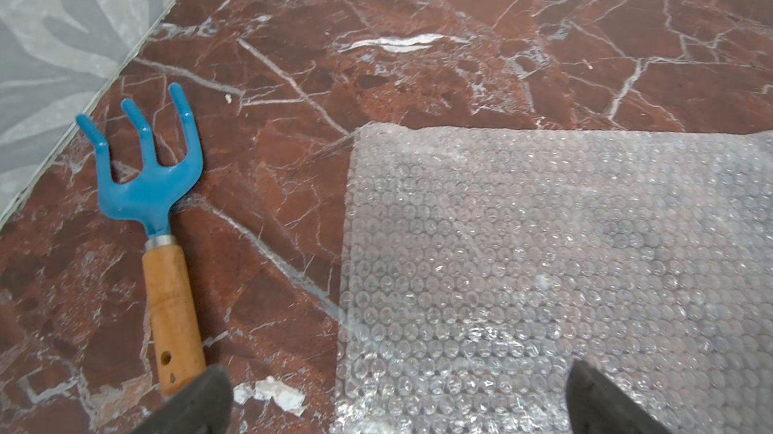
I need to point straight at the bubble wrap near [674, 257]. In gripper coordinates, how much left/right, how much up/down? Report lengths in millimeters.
203 mm right; 64 mm down
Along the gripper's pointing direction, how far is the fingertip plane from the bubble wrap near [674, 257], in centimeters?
13.6 cm
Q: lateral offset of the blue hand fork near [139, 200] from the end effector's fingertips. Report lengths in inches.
7.0 in left
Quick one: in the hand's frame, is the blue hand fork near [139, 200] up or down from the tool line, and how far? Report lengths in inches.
0.9 in down
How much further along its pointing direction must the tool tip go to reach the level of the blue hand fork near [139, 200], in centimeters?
14.2 cm
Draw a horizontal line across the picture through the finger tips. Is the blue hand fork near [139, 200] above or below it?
above
